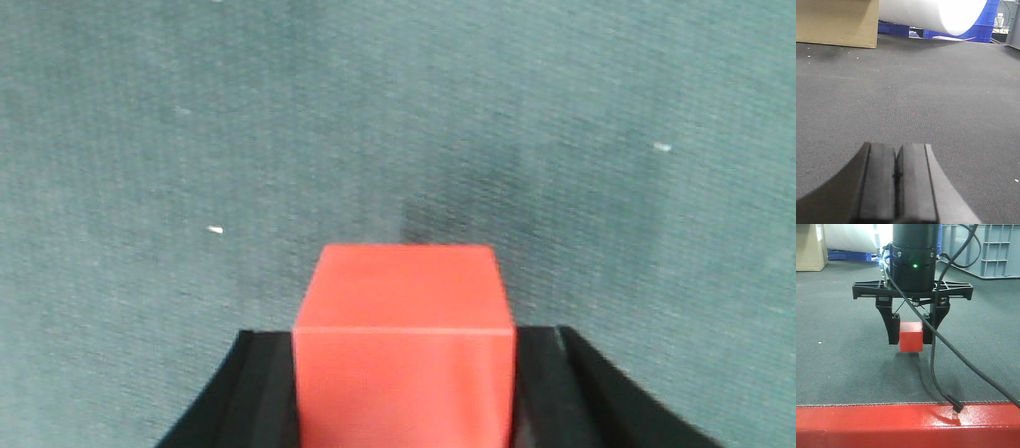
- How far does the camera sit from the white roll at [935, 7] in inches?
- Roughly 40 inches.
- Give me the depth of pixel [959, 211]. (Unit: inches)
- Looks like 3 inches.
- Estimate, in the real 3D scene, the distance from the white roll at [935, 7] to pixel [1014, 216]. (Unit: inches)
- Approximately 35 inches.
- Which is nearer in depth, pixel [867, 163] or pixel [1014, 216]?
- pixel [867, 163]
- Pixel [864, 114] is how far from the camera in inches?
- Approximately 19 inches.
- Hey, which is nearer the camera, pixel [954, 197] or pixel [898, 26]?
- pixel [954, 197]
